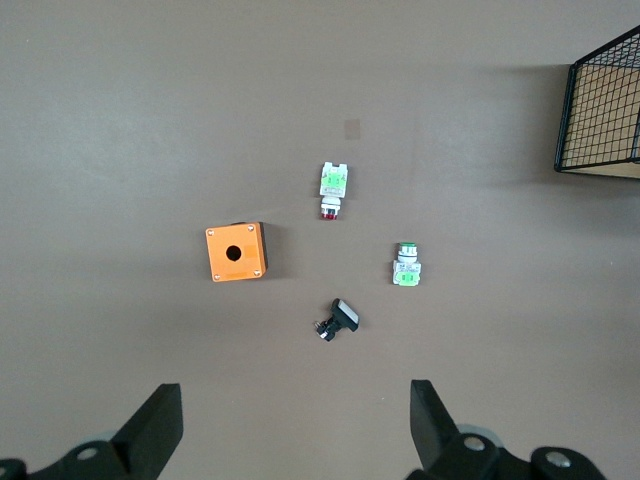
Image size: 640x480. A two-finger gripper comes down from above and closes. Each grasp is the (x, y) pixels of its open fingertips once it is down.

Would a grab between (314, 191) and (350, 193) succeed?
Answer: Yes

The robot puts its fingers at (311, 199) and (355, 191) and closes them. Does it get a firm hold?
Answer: Yes

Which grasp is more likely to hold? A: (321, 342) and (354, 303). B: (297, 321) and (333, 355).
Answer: A

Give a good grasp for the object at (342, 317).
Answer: [[322, 300], [356, 337]]

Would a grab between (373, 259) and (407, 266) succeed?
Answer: No

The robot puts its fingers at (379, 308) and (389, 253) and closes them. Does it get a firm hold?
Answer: No

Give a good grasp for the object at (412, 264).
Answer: [[387, 261], [424, 264]]

